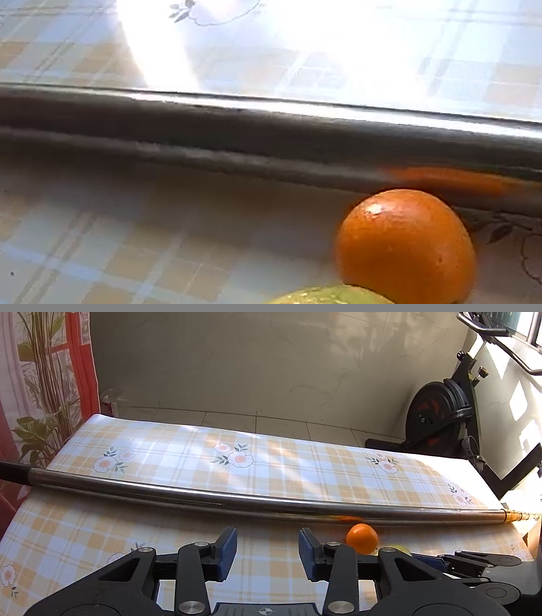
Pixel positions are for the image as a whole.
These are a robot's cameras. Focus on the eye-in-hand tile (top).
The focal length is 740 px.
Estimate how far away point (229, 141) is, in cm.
25.0
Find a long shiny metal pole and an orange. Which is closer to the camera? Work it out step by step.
Long shiny metal pole: at (458, 145), depth ≈ 21.2 cm
Orange: at (406, 253), depth ≈ 18.6 cm
Comparison: 18.6 < 21.2
Closer to the camera: orange
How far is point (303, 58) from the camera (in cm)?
31.4
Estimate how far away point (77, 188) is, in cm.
29.0
